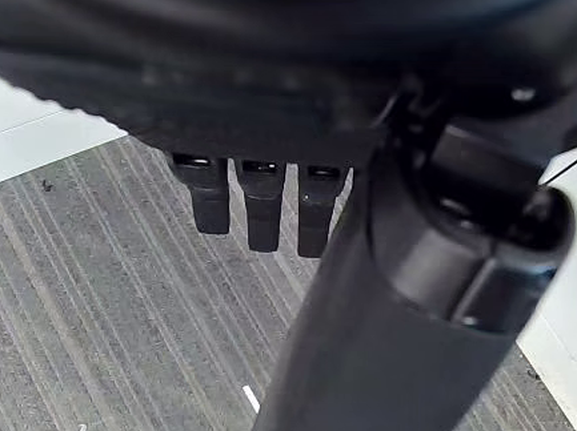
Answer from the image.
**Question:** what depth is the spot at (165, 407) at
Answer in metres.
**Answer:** 0.532 metres.

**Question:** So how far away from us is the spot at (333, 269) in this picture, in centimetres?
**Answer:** 6.4 centimetres.

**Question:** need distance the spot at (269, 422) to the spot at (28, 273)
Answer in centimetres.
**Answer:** 61.0 centimetres.

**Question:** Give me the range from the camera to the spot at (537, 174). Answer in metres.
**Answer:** 0.054 metres.

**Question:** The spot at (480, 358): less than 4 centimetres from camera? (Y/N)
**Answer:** N.

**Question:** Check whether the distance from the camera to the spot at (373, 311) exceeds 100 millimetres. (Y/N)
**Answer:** N.

